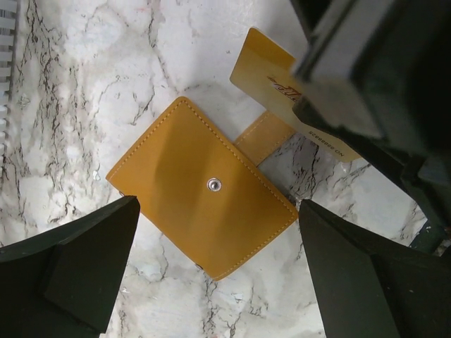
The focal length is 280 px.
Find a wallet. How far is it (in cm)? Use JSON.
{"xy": [199, 189], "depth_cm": 17.7}
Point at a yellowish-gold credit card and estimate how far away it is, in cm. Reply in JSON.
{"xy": [261, 73], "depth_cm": 13.3}
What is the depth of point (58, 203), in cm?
21.0
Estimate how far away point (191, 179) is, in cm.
17.5
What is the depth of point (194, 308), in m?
0.22
